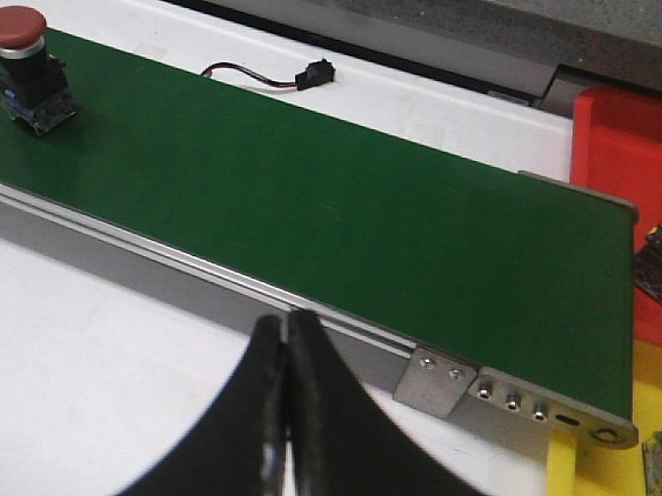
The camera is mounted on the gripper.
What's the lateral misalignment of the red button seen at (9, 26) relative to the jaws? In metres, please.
left: 0.160
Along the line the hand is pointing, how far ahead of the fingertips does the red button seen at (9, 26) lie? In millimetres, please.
248
